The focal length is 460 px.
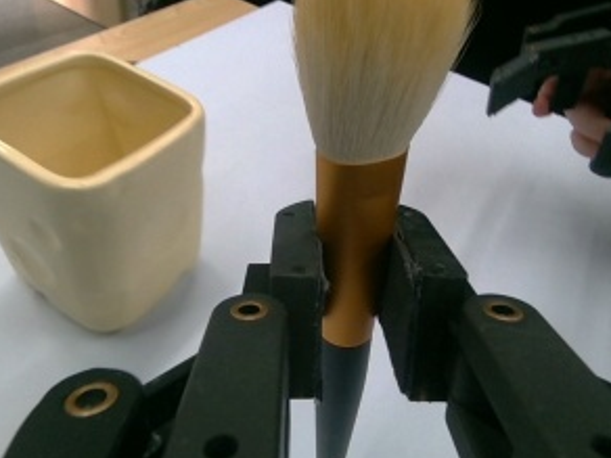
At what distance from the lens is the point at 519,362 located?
6.1 centimetres

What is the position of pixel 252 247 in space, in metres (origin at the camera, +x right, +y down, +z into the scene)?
(-0.036, 0.013, 0.303)

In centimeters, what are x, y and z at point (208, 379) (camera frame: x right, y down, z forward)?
(-1.3, 2.0, 5.8)

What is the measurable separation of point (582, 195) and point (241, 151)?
1.013ft

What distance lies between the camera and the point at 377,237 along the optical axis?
0.298 ft

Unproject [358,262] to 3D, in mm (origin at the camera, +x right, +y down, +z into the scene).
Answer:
(11, 7, 93)

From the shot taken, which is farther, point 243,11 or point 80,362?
point 243,11

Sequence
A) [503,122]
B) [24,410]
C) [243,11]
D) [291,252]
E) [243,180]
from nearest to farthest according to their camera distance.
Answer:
[291,252], [24,410], [243,180], [503,122], [243,11]

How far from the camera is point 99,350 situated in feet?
0.77

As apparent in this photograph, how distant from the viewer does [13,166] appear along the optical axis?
0.544 feet

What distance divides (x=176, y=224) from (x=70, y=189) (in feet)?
0.22

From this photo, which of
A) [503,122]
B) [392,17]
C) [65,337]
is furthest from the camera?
[503,122]

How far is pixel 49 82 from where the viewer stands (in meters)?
0.22

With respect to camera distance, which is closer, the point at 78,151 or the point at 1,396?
the point at 1,396

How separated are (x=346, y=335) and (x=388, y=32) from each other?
0.212 feet

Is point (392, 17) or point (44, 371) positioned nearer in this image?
point (392, 17)

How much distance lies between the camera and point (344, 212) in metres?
0.09

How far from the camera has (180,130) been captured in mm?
195

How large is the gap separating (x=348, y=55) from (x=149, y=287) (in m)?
0.20

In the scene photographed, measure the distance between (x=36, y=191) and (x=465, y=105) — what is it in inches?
17.27

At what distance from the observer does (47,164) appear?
0.774 feet

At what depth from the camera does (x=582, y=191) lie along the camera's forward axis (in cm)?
41.8

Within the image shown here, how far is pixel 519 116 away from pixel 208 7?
1.348 ft
